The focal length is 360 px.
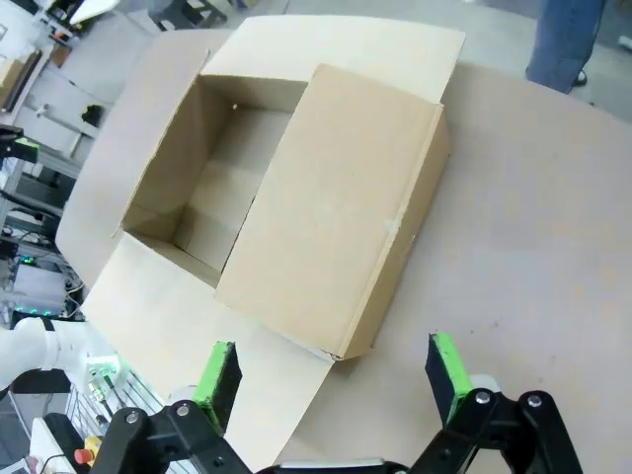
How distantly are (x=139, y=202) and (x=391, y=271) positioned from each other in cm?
35.6

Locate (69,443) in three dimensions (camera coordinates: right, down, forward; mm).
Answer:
(-680, 545, 704)

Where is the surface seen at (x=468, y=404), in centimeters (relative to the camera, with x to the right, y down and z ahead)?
(4.4, 4.6, 9.0)

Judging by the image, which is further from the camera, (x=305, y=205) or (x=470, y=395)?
(x=305, y=205)

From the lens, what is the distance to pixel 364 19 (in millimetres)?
387

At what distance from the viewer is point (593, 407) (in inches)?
10.60

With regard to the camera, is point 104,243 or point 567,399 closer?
point 567,399

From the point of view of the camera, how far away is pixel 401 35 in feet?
1.170

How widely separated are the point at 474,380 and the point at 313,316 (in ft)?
0.648

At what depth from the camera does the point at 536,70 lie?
2.945 ft

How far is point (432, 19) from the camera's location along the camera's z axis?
54.63 inches

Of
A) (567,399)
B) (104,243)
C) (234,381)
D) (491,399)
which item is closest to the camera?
(491,399)

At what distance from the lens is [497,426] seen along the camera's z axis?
85 mm

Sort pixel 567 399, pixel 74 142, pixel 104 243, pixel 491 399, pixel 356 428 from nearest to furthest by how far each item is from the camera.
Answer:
pixel 491 399
pixel 567 399
pixel 356 428
pixel 104 243
pixel 74 142

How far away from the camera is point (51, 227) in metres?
1.818

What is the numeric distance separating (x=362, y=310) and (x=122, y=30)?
3797 mm

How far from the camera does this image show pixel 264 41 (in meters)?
0.439

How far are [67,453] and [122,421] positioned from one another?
3.188ft

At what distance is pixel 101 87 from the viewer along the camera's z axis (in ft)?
8.308

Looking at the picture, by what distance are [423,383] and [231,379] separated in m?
0.288

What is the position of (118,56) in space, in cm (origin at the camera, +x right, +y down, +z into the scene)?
(-177.7, -169.4, 255.1)

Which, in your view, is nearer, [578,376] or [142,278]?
[578,376]

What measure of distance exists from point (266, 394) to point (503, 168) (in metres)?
0.347
